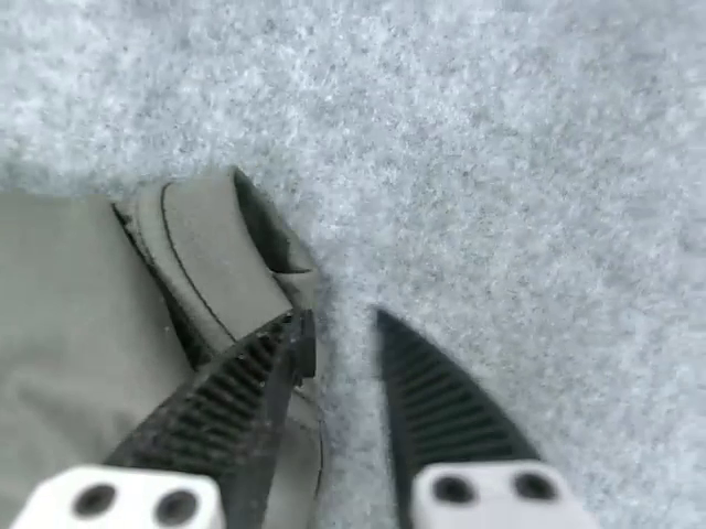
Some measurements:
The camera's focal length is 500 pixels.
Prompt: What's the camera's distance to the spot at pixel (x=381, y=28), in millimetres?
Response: 150 millimetres

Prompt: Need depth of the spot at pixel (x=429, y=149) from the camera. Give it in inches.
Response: 6 inches

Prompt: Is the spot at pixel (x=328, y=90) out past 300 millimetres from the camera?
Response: No

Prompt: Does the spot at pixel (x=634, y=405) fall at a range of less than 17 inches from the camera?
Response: Yes

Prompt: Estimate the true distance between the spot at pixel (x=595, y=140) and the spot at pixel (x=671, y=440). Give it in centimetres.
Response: 12 centimetres

